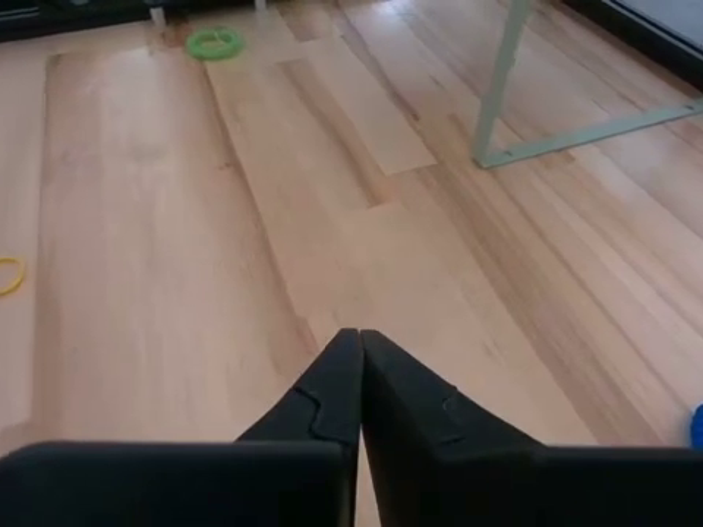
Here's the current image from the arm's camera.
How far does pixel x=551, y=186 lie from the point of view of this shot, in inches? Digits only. 13.2
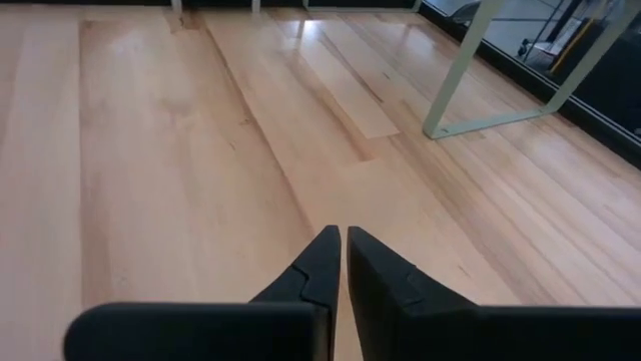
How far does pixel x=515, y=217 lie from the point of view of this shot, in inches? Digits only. 10.8
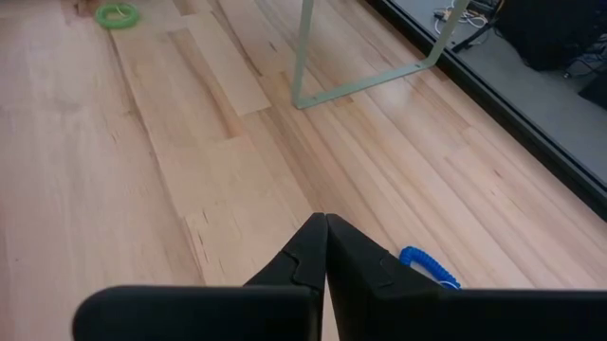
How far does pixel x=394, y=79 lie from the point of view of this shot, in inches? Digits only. 16.2
